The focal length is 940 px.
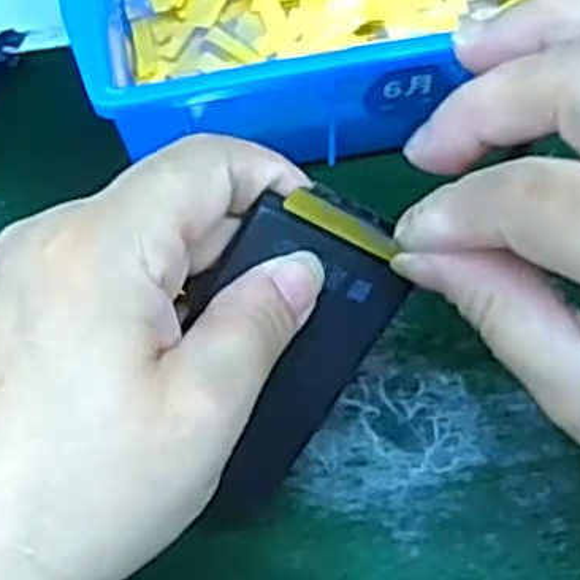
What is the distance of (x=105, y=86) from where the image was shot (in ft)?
0.94

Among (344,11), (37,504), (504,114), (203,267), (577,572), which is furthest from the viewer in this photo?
(344,11)

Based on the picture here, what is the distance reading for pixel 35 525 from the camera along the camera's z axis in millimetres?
175

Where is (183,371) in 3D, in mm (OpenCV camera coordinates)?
(-21, 16, 187)

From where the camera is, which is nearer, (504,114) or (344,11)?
(504,114)

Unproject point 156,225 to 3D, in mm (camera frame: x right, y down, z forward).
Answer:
(-27, -13, 191)

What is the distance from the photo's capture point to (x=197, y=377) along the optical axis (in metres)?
0.19

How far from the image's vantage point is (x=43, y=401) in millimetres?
176

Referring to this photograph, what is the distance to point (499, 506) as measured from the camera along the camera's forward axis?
291mm

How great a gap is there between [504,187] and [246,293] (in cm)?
6.4

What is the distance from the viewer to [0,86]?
359 mm

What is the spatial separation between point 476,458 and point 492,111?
0.445ft

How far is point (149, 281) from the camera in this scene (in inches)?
7.44

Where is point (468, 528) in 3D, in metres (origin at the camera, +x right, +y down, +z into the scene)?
(0.056, 0.074, 0.288)

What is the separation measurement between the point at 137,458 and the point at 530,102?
105mm

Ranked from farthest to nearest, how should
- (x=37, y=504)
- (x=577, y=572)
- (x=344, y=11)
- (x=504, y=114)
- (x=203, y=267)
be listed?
1. (x=344, y=11)
2. (x=577, y=572)
3. (x=203, y=267)
4. (x=504, y=114)
5. (x=37, y=504)

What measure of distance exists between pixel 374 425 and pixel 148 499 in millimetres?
132

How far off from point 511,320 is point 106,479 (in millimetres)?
91

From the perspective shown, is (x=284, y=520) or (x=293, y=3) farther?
(x=293, y=3)

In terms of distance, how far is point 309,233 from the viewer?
0.23 m

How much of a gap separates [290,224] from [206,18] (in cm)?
14.2

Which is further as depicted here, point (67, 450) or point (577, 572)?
point (577, 572)

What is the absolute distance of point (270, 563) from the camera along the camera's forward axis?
284mm
